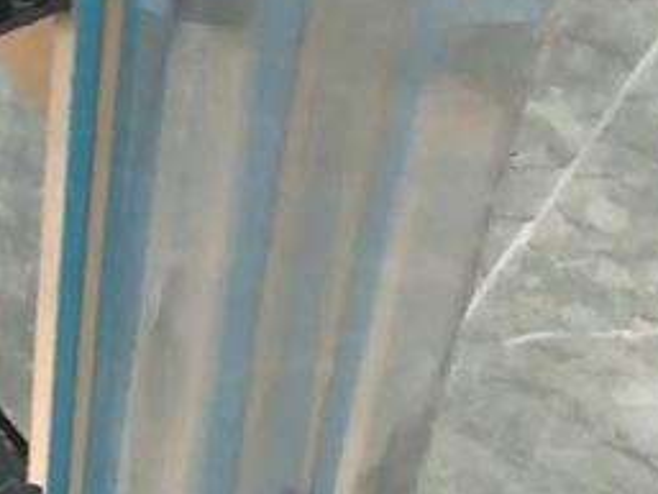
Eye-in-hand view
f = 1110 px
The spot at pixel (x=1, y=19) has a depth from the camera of 342 mm.
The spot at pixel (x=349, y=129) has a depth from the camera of 282 mm.
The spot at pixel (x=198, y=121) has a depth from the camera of 334 mm.
